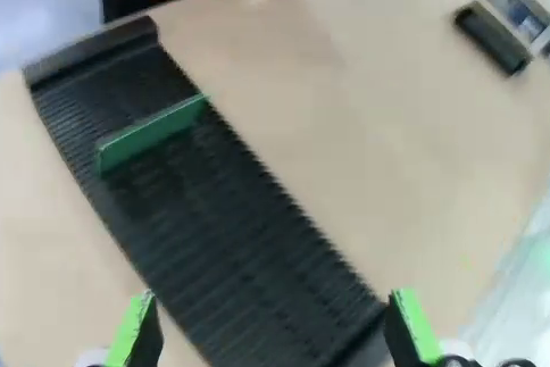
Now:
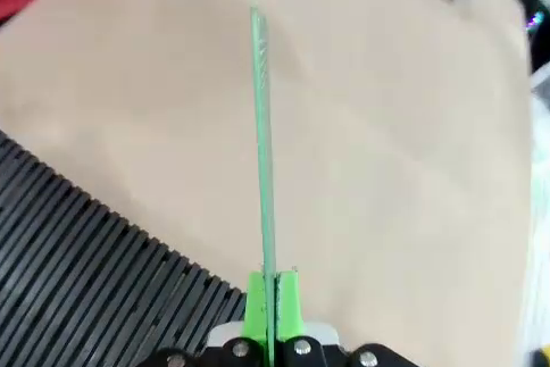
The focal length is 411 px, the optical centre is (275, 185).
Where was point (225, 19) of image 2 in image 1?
[316, 45]
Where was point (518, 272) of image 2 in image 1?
[490, 273]
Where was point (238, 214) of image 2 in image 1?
[283, 143]
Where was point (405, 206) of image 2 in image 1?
[401, 184]
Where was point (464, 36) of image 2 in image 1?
[506, 105]
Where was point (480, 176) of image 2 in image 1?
[476, 195]
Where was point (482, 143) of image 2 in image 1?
[488, 176]
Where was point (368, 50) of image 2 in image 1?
[413, 90]
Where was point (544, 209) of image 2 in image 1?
out of view
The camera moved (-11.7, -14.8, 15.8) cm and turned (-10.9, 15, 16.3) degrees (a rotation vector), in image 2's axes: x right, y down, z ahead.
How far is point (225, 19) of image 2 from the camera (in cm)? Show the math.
Match in image 1: (316, 45)
Lens distortion: too large to triangulate
Depth by eye ≈ 39.0 cm
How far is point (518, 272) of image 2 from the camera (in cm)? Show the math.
Match in image 1: (490, 273)
Lens distortion: too large to triangulate
Depth by eye ≈ 40.5 cm
